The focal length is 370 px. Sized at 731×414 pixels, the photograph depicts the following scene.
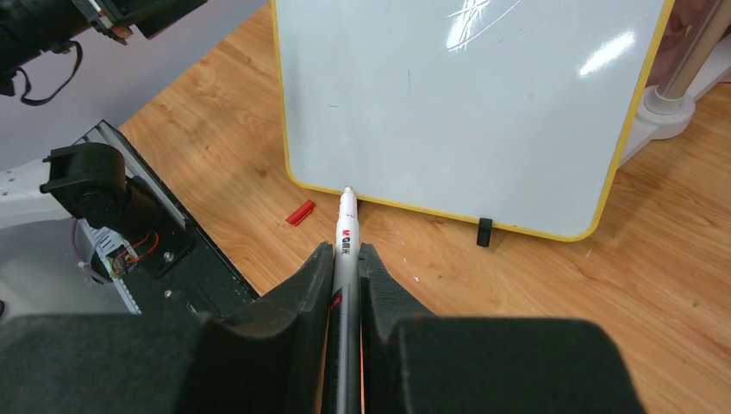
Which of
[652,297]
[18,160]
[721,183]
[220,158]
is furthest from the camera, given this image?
[18,160]

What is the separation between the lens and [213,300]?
46.0 cm

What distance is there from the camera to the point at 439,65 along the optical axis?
1.113ft

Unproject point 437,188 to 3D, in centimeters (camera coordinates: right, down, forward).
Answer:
(8.0, -1.8, 39.5)

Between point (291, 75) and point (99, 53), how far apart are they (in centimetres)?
47.8

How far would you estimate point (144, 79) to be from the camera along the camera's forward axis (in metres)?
0.720

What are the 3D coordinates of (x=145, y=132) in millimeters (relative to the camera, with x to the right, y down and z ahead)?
(-391, -131, 664)

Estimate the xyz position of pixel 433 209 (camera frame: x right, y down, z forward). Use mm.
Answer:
(78, 5, 409)

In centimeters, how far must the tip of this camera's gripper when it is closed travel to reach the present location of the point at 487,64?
25.3

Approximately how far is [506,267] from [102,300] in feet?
1.744

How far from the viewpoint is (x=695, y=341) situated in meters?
0.320

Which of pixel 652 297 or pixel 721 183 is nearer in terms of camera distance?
pixel 652 297

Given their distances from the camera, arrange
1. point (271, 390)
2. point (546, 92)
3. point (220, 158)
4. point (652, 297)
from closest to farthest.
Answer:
point (271, 390), point (546, 92), point (652, 297), point (220, 158)

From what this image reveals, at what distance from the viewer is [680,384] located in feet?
1.013

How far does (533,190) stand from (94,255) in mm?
605

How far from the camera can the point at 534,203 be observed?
14.21 inches

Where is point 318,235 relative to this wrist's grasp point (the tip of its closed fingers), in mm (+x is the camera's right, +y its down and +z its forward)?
(-49, 19, 318)

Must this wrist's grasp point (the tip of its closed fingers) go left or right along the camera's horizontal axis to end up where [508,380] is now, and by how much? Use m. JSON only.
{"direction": "right", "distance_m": 0.018}

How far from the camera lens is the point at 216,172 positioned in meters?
0.567

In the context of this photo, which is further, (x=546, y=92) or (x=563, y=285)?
(x=563, y=285)

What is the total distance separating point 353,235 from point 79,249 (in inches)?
23.70

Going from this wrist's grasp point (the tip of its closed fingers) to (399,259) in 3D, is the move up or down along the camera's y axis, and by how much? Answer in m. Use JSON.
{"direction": "down", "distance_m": 0.042}

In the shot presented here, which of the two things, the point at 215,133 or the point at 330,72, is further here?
the point at 215,133

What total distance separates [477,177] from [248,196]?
31.9cm

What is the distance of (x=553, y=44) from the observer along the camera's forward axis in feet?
0.980

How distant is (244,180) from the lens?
544mm

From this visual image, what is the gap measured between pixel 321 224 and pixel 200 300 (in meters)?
0.179
